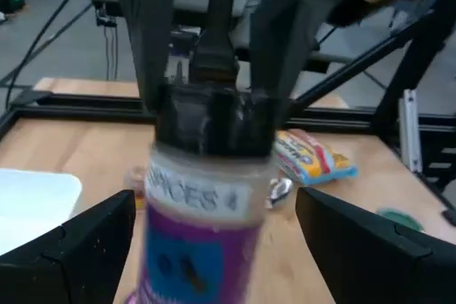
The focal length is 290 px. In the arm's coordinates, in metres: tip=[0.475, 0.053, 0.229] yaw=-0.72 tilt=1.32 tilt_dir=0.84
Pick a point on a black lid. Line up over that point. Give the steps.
Black lid: pixel (215, 119)
Spot straight below the gripper: (213, 197)
Offset right in the image ~ -0.003 m
Offset up in the image ~ -0.004 m
Image right, in the arm's axes = (cos(yaw), sin(yaw)) = (cos(-0.72), sin(-0.72)) = (0.752, -0.659)
Image up, in the arm's axes = (-sin(yaw), cos(yaw)) = (0.659, 0.752)
Move = offset right * image right + offset up * image up = -0.003 * (0.752, -0.659) + (-0.004) * (0.659, 0.752) = (-0.005, -0.001) m
Goal = tip + move = (0.475, 0.053) + (-0.005, -0.001) = (0.470, 0.052) m
Distance to move = sqrt((-0.005)**2 + (-0.001)**2) = 0.005 m
Lined up before the move (within 0.02 m)? 0.005 < 0.02, so yes
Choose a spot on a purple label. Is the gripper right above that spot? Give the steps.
Purple label: pixel (197, 258)
Spot straight below the gripper: (213, 197)
Offset right in the image ~ -0.006 m
Offset up in the image ~ -0.023 m
Image right, in the arm's axes = (cos(yaw), sin(yaw)) = (cos(-0.72), sin(-0.72)) = (0.752, -0.659)
Image up, in the arm's axes = (-sin(yaw), cos(yaw)) = (0.659, 0.752)
Move = offset right * image right + offset up * image up = -0.006 * (0.752, -0.659) + (-0.023) * (0.659, 0.752) = (-0.020, -0.013) m
Goal = tip + move = (0.475, 0.053) + (-0.020, -0.013) = (0.455, 0.040) m
Distance to move = sqrt((-0.020)**2 + (-0.013)**2) = 0.024 m
Lined up (within 0.02 m)? 0.024 >= 0.02, so no
